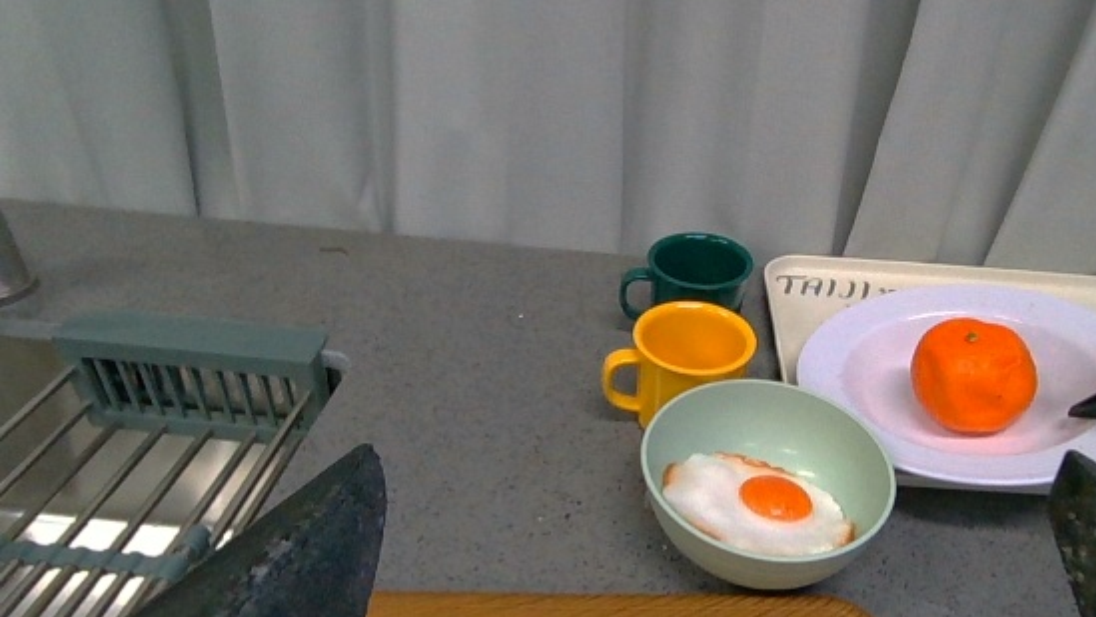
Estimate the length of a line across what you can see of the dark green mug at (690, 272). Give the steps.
True span ≈ 9.5 cm
Opposite edges: (621, 278), (751, 268)
Apparent span = √((751 - 621)² + (278 - 268)²) = 130 px
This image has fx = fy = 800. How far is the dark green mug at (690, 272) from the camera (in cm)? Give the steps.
Depth = focal length · true span / apparent span = 800 · 9.5 / 130 = 58.5 cm
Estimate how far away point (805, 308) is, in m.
0.65
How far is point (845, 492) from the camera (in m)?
0.45
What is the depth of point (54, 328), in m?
0.60
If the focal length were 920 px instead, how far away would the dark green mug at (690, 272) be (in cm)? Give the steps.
Depth = focal length · true span / apparent span = 920 · 9.5 / 130 = 67.2 cm
